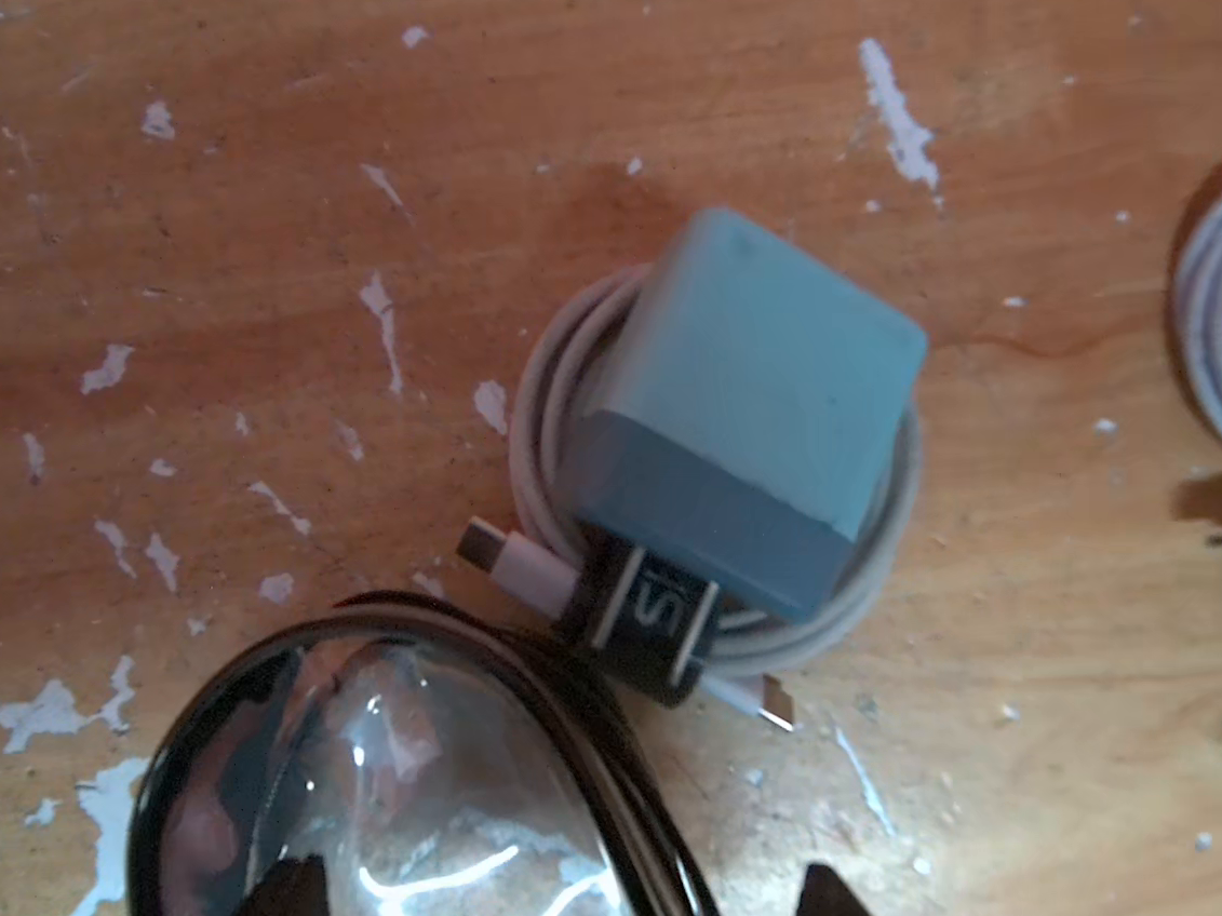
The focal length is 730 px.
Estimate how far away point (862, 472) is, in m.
0.103
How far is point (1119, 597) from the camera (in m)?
0.134
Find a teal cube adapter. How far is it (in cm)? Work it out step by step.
Location: (739, 415)
Opposite edges: (672, 561), (822, 264)
Size in the image = sqrt((822 - 672)**2 + (561 - 264)**2) = 333 px
Actual size ~ 4.4 cm
Distance = focal length * actual size / size in the image = 730 * 4.4 / 333 = 9.6 cm
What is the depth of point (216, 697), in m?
0.121
